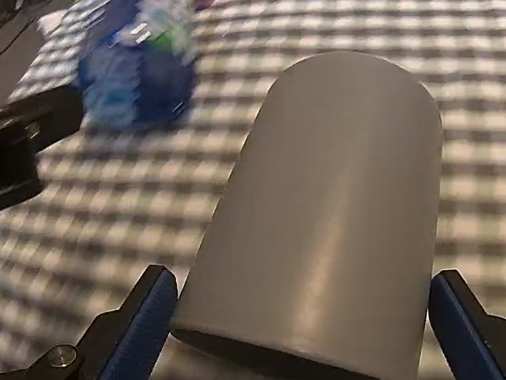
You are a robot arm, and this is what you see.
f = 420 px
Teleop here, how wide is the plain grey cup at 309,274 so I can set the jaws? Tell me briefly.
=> 62 mm wide.
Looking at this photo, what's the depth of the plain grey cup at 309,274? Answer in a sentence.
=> The camera is 92 mm from the plain grey cup at 309,274.
